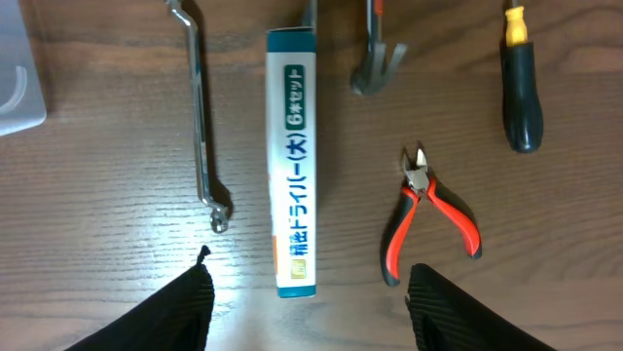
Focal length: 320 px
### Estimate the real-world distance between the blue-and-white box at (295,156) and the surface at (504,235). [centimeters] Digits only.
21.4

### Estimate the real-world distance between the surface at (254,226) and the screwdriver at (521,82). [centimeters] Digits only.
21.3

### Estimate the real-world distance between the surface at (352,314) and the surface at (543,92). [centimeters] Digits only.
22.9

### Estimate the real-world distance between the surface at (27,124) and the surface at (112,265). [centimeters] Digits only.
11.0

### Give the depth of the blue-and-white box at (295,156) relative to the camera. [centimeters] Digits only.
14.7

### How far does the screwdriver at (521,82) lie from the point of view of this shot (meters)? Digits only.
0.213

